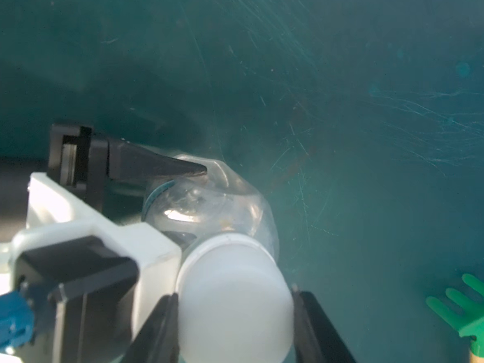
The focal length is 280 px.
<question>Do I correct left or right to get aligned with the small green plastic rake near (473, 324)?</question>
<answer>right</answer>
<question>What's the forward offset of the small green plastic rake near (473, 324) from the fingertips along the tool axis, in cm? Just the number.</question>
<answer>13</answer>
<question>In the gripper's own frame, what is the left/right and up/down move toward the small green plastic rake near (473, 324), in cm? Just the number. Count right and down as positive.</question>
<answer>(27, 20)</answer>
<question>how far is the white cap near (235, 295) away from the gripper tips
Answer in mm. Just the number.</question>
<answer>9</answer>
